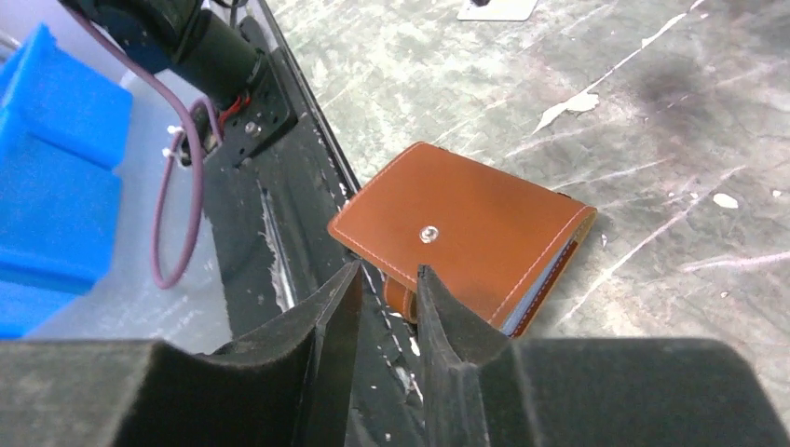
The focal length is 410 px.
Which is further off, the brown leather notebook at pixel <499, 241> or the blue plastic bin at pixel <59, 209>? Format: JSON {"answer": "blue plastic bin"}
